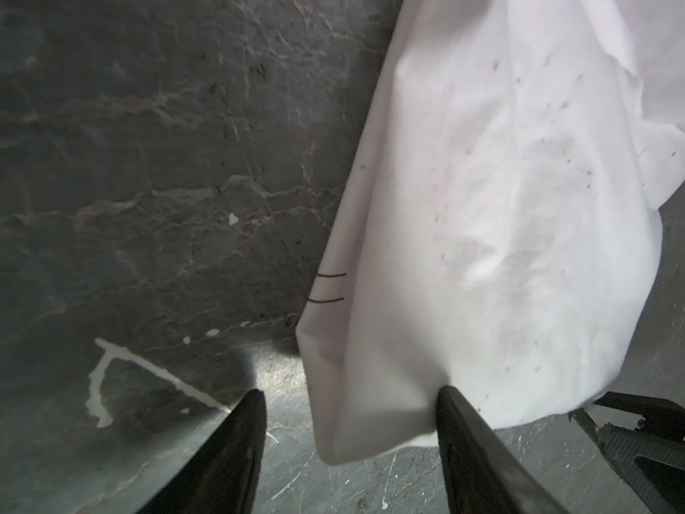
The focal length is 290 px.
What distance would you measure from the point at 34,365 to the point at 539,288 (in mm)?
159

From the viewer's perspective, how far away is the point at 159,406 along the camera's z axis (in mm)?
91

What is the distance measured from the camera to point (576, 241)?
0.369 feet

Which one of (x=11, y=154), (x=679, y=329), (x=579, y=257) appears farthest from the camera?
(x=679, y=329)

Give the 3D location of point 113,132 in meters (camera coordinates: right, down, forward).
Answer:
(-0.058, -0.030, 0.074)

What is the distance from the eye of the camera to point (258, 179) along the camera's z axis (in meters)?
0.092

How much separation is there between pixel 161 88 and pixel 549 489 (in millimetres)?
365

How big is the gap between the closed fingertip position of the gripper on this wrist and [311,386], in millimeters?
17

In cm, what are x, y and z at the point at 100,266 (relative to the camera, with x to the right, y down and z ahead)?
(-6.3, 0.2, 7.8)

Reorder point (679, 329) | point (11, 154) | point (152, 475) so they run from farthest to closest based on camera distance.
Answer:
point (679, 329) → point (152, 475) → point (11, 154)

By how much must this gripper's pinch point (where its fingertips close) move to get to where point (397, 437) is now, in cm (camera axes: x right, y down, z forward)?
(1.6, 0.8, 0.0)

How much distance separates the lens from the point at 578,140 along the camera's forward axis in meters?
0.101

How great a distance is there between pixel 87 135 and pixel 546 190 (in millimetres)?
138

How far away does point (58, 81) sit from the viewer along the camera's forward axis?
6.8cm

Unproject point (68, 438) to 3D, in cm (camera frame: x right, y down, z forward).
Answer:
(-7.4, 4.6, 8.2)

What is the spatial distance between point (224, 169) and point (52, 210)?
41 millimetres

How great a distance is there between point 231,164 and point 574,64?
0.393 ft

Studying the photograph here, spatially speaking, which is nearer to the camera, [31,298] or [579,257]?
[31,298]

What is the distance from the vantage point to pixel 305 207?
0.100 m

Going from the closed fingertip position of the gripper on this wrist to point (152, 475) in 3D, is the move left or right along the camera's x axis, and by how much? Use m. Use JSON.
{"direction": "left", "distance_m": 0.062}

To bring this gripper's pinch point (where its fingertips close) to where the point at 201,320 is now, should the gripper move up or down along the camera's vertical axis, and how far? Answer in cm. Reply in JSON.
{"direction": "up", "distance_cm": 2.9}

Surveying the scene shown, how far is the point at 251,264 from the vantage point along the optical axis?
0.095m

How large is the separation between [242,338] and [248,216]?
0.038 meters

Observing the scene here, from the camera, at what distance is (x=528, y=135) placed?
92 millimetres

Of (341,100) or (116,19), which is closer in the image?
(116,19)

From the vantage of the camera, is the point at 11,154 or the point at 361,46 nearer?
the point at 11,154

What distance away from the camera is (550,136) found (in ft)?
0.315
